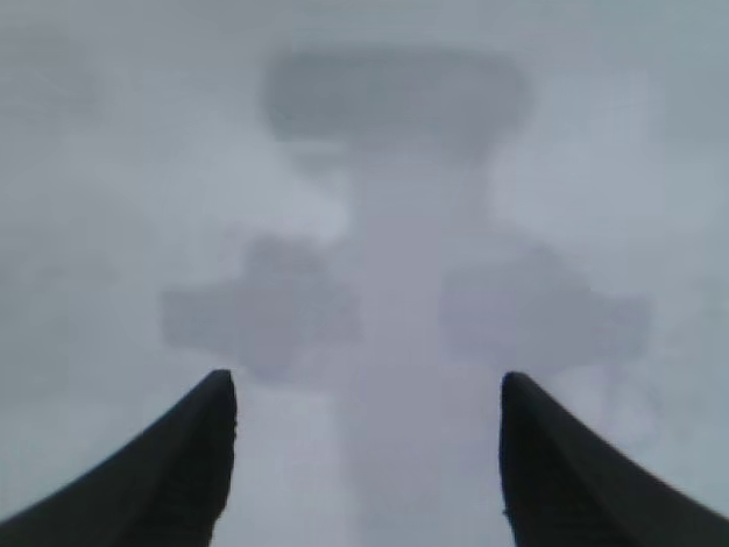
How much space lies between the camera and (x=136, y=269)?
200 millimetres

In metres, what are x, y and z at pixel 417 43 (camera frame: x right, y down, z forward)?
(0.016, -0.070, 0.181)

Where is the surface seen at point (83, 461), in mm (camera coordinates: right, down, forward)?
(-98, 66, 213)

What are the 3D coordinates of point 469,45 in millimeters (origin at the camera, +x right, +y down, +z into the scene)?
(32, -69, 180)

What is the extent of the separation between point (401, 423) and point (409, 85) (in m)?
0.11

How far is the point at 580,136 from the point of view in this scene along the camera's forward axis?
0.18m

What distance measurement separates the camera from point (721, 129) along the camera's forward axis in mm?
179

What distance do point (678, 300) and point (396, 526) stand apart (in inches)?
4.70

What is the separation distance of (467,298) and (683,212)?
7.1 centimetres

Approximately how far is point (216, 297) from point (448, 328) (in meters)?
0.08

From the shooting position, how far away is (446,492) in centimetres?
20.5

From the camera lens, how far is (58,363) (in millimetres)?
208

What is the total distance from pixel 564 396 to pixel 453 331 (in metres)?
0.04

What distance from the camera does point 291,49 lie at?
0.603ft

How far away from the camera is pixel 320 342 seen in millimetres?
199

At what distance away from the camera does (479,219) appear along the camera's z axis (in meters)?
0.19

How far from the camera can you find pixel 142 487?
0.08 m

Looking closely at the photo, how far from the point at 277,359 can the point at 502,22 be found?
0.419ft
